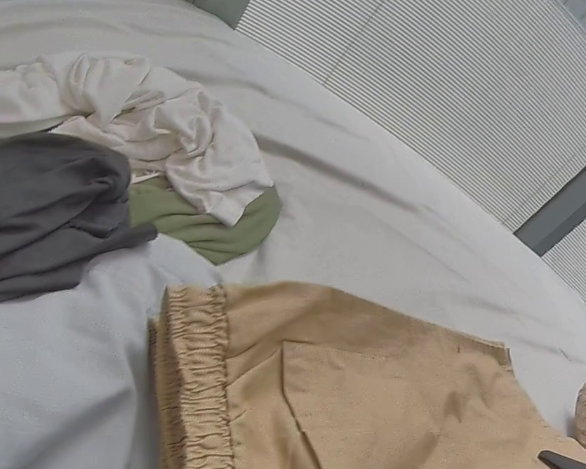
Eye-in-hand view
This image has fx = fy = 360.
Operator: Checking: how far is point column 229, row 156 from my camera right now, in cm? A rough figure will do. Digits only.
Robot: 39
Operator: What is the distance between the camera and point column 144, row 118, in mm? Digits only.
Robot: 342
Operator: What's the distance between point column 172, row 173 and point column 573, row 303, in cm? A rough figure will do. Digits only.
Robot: 137
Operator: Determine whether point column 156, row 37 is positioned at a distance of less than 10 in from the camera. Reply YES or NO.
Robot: NO.
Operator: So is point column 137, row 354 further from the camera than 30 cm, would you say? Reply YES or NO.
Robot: NO.
